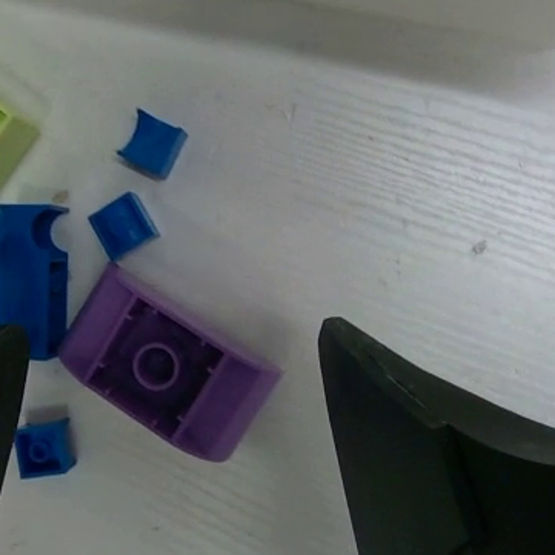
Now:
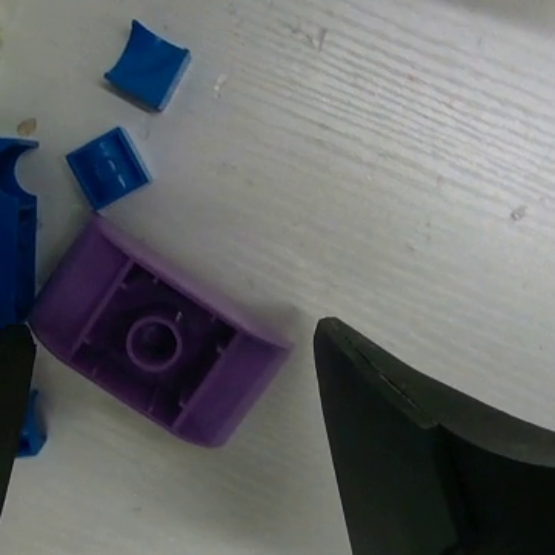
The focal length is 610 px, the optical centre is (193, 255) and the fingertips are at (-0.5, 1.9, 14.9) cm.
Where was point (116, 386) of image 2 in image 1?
[125, 403]
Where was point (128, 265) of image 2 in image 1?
[132, 300]
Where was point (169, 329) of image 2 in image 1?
[168, 353]
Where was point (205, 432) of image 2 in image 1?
[203, 444]
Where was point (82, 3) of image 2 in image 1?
[101, 100]
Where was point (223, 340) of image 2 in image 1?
[213, 362]
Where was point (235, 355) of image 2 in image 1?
[224, 374]
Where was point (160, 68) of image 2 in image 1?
[162, 144]
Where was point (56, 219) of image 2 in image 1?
[83, 271]
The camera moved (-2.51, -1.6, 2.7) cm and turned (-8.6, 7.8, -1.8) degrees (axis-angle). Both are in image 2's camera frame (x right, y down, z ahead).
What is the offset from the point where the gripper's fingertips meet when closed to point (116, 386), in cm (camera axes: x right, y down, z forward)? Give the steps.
Match in image 1: (125, 403)
Lens distortion: small
Without the rotation = (125, 403) rotated by (8.6, -7.8, 1.8) degrees = (38, 308)
Disparity in x = 38 - 116 = -78 px
Pixels from centre = 38 - 193 = -155 px
Depth = (focal length * move right - pixels from centre * move ahead) / disparity = (610 * (-2.51) - (-155) * 2.7) / (-78) = (-1531.1 - (-418.5)) / (-78) = -1112.6 / (-78) = 14.3 cm
Right of the camera = (x - centre x) * depth / focal length = (116 - 193) * 14.3 / 610 = -1.8 cm
Down from the camera = (y - centre y) * depth / focal length = (386 - 255) * 14.3 / 610 = 3.1 cm
Offset = (right, down, depth) - fingertips = (-1.8, 3.1, 14.3) - (-0.5, 1.9, 14.9) = (-1.3, 1.2, -0.6) cm
If I closed now, would that point be between the fingertips? yes
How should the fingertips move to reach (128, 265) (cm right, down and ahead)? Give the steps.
Match in image 1: (132, 300)
Lens distortion: small
Without the rotation = (132, 300) rotated by (8.6, -7.8, 1.8) degrees = (46, 205)
Disparity in x = 46 - 128 = -82 px
Pixels from centre = 46 - 193 = -147 px
Depth = (focal length * move right - pixels from centre * move ahead) / disparity = (610 * (-2.51) - (-147) * 2.7) / (-82) = (-1531.1 - (-396.9)) / (-82) = -1134.2 / (-82) = 13.8 cm
Right of the camera = (x - centre x) * depth / focal length = (128 - 193) * 13.8 / 610 = -1.5 cm
Down from the camera = (y - centre y) * depth / focal length = (265 - 255) * 13.8 / 610 = 0.2 cm
Offset = (right, down, depth) - fingertips = (-1.5, 0.2, 13.8) - (-0.5, 1.9, 14.9) = (-1.0, -1.7, -1.1) cm
If I closed now, would that point be between the fingertips? no
